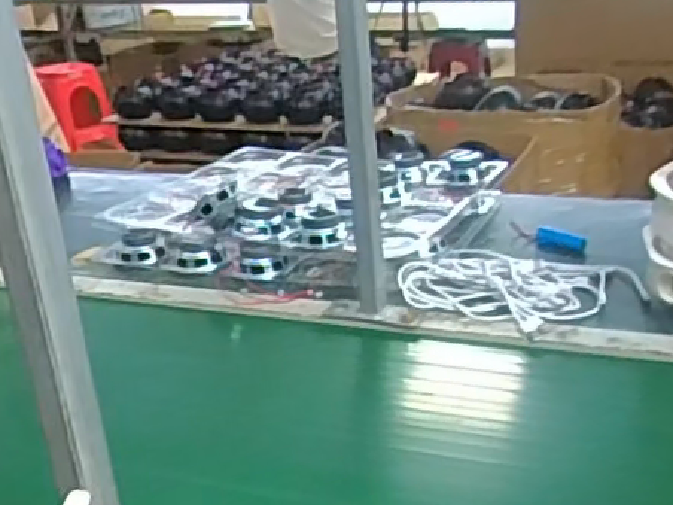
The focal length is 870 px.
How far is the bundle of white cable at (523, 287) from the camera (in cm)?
95.9
